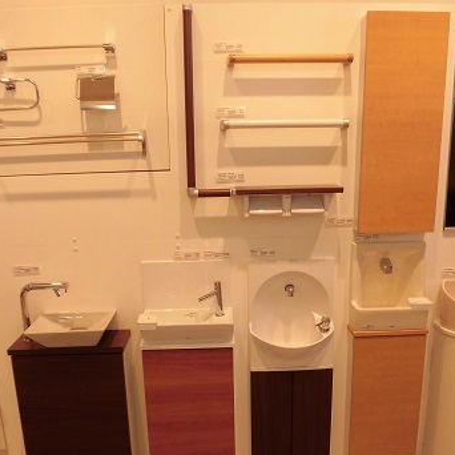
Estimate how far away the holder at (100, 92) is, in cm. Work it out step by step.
Endpoints: (77, 94), (118, 94)
Actual span ~ 15.6 cm
Apparent span = 118 - 77 = 41 px
Focal length ~ 460 px
Distance from the camera = focal length * actual span / apparent span = 460 * 15.6 / 41 = 175.0 cm
